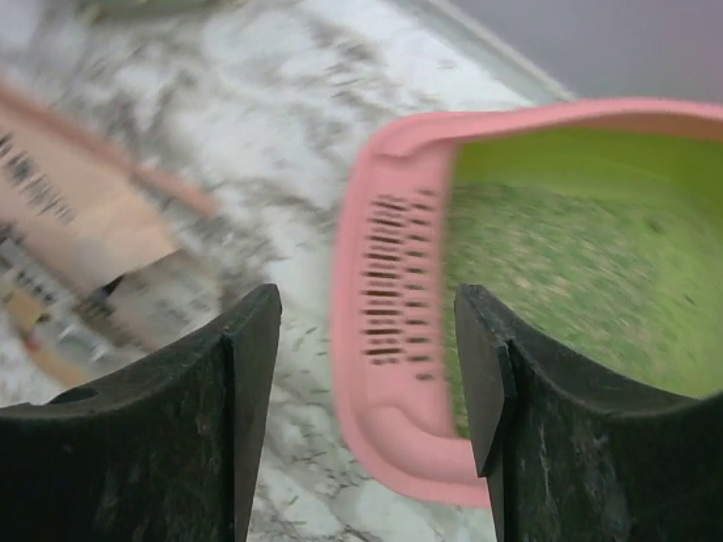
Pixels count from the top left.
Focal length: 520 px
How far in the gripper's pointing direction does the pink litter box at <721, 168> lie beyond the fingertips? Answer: 221 millimetres.
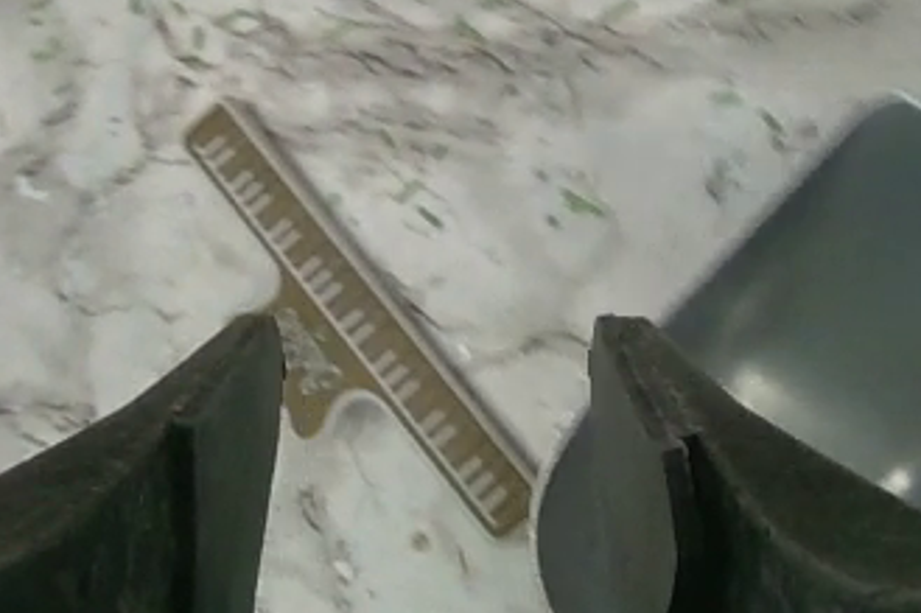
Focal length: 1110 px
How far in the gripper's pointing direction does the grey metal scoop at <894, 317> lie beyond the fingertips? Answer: 39 millimetres.
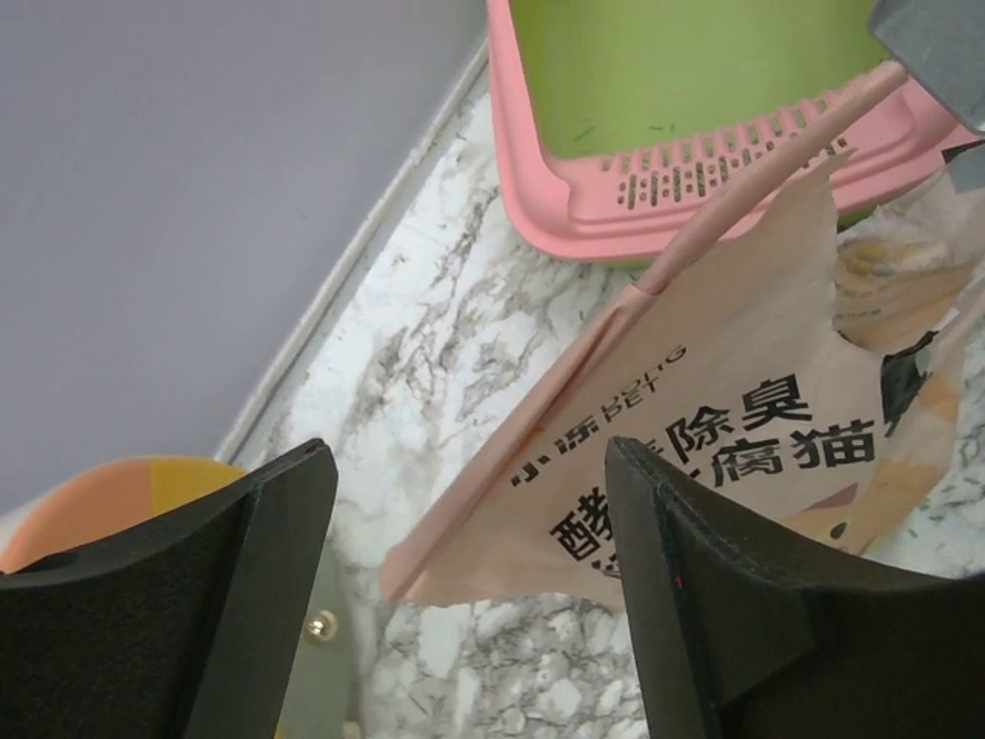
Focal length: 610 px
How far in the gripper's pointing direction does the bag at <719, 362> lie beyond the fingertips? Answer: 43 millimetres.
